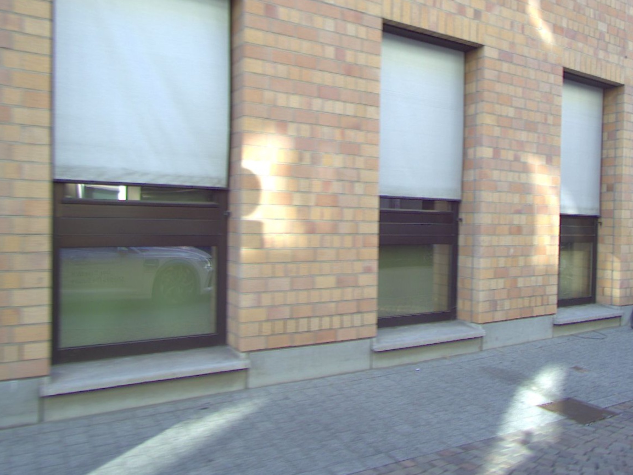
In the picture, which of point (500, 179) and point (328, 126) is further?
point (500, 179)

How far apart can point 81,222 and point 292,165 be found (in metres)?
1.84

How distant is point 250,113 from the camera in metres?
4.76

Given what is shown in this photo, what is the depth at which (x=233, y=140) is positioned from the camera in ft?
16.0

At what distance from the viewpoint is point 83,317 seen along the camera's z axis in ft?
15.2

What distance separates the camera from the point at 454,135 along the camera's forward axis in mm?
6418

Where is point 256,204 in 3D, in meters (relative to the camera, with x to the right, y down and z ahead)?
(-0.53, -0.28, 4.80)

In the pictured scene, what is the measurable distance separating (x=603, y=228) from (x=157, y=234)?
6.57 m

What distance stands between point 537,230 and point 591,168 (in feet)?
6.31

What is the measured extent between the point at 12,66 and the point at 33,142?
1.65 ft

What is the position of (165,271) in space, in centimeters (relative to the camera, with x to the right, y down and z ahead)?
(-137, 30, 499)

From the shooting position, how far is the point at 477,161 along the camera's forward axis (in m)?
6.23

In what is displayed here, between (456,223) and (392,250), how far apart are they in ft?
2.90

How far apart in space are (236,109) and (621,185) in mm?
6020

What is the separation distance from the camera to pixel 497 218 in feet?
21.0

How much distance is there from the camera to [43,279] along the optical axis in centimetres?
397

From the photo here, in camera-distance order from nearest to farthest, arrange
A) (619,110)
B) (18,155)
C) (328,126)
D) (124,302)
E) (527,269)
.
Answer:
(18,155), (124,302), (328,126), (527,269), (619,110)

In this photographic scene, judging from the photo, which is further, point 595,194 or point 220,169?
point 595,194

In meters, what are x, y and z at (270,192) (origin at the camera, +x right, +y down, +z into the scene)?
(-0.41, -0.39, 4.87)

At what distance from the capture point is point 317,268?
5160mm

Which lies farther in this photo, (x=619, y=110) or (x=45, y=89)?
(x=619, y=110)

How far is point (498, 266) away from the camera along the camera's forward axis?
6497 mm

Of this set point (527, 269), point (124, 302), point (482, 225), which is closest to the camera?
point (124, 302)
